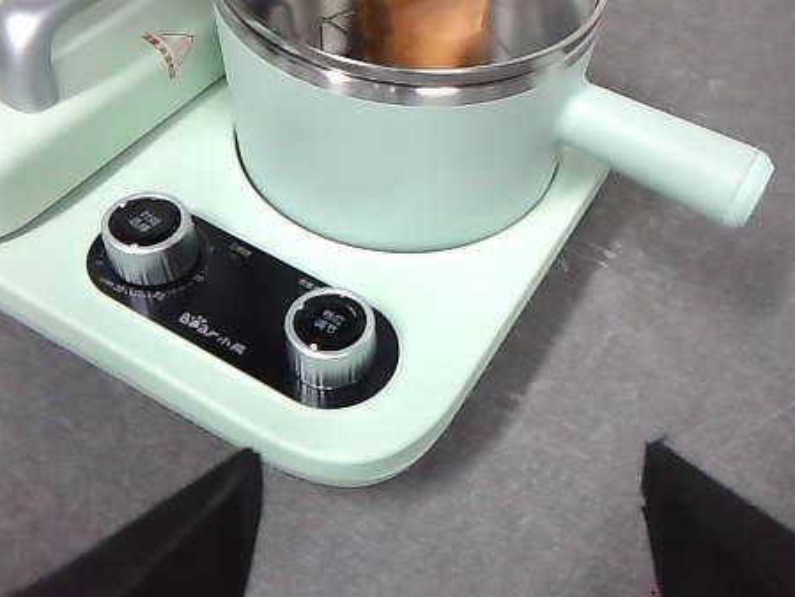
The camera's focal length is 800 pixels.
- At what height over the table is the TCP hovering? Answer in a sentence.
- I'd estimate 198 millimetres.
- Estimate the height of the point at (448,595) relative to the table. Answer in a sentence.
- It's 0 millimetres up.
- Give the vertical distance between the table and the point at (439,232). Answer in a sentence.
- Its height is 64 millimetres.
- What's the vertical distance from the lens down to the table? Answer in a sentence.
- The camera is at 312 millimetres.
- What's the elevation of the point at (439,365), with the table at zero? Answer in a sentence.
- It's 53 millimetres up.
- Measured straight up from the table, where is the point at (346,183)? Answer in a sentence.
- It's 89 millimetres up.
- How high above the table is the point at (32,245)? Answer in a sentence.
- It's 55 millimetres up.
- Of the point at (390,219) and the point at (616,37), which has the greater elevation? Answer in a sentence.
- It's the point at (390,219).
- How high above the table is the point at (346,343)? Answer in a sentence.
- Its height is 72 millimetres.
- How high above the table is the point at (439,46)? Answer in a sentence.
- Its height is 125 millimetres.
